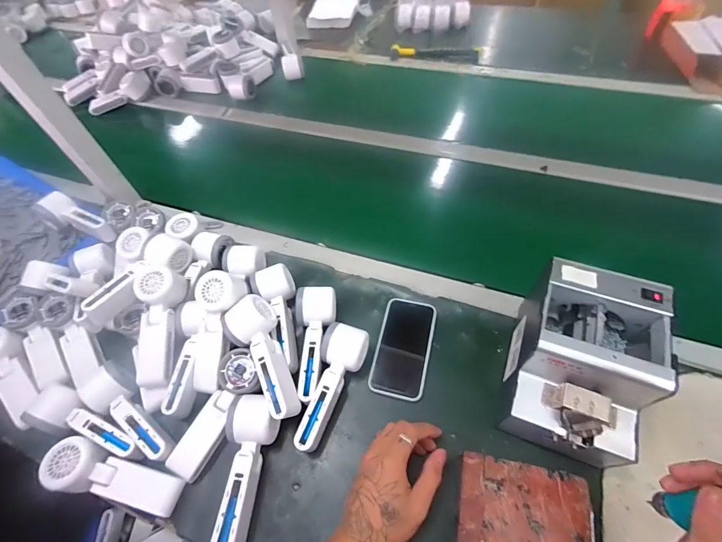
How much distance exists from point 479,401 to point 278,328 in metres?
0.287

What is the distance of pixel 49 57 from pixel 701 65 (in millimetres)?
1953

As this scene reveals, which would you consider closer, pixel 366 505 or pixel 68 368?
pixel 366 505

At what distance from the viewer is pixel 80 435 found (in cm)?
44.3

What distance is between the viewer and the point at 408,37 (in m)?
1.090

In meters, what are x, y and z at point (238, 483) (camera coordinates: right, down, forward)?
(-0.139, 0.240, 0.409)

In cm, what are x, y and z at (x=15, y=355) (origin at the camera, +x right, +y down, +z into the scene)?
(-49.2, 12.0, 51.5)

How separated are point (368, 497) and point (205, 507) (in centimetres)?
20.8

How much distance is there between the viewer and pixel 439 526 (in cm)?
40.6

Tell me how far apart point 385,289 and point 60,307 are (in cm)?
49.4

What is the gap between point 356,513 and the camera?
377 millimetres

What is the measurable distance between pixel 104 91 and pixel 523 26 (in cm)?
157.2

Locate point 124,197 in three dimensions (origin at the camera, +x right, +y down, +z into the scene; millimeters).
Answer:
(-454, -142, 695)

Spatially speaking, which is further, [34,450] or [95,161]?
[95,161]

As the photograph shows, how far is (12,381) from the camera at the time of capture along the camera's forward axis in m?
0.498

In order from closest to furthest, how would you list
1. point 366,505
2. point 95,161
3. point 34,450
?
point 366,505 → point 34,450 → point 95,161

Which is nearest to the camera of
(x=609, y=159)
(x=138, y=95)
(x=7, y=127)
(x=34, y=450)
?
(x=34, y=450)

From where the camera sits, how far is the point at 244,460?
421mm

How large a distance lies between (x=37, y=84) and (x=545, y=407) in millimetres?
813

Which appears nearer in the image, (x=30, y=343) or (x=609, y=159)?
(x=30, y=343)

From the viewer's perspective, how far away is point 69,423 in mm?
449

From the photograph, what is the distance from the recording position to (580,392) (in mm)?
376

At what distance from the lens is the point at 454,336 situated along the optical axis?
0.512 metres
